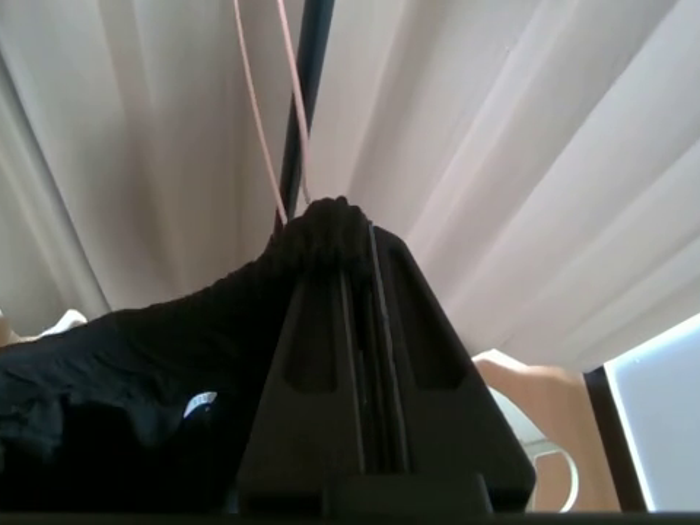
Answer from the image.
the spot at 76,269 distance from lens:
912 mm
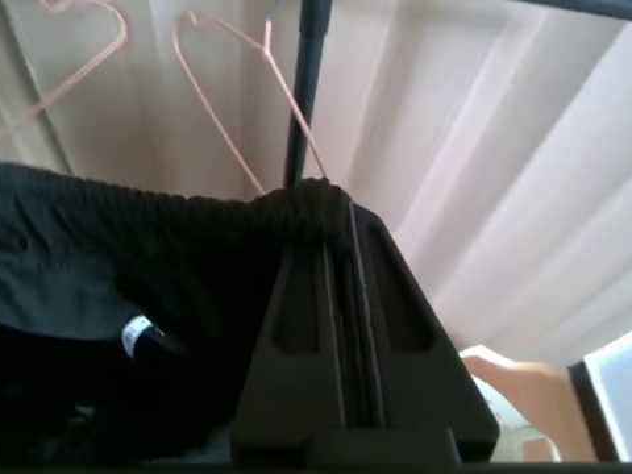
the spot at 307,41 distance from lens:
310 mm
